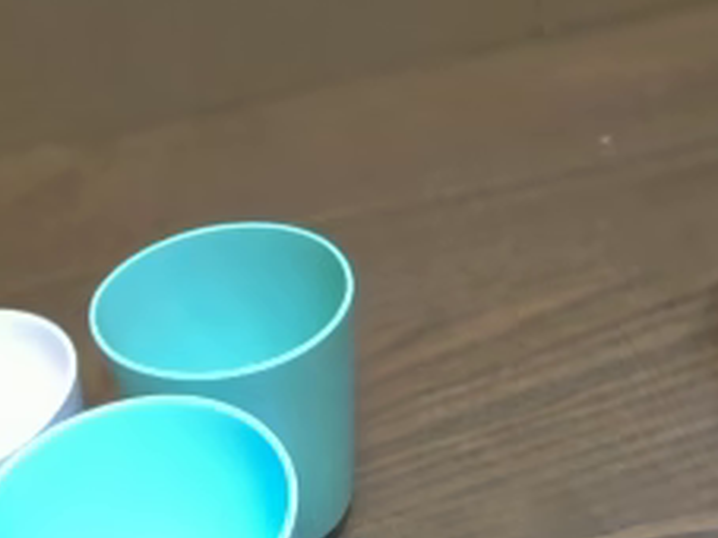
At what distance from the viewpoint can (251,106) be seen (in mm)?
607

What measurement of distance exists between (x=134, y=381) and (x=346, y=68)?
378 mm

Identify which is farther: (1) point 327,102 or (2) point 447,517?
(1) point 327,102

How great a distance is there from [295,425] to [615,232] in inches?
8.44

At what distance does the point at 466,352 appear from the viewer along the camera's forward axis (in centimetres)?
39.2

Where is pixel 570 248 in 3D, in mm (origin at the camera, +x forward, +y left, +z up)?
(440, -85, 9)

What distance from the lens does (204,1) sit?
570 millimetres

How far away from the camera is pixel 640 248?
1.427ft

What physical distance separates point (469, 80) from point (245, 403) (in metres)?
0.370

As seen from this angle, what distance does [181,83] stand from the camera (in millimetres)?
592

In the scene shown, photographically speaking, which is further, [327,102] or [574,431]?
[327,102]

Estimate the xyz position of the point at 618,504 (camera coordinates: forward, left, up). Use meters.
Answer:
(0.323, -0.076, -0.070)

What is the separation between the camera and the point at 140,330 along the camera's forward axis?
30.9cm

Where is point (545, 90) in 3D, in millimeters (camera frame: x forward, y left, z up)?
(571, -98, 97)

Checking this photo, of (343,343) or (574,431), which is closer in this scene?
(343,343)

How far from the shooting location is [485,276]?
43.0 cm

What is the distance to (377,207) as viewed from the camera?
487 millimetres

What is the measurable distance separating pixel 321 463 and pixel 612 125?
11.66 inches

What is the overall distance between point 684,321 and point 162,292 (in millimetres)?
194

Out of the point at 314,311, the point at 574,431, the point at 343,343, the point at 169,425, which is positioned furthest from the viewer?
the point at 574,431

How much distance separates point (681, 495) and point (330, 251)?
5.09 inches

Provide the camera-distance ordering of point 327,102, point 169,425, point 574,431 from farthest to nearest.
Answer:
point 327,102 > point 574,431 > point 169,425

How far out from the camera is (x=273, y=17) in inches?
23.01
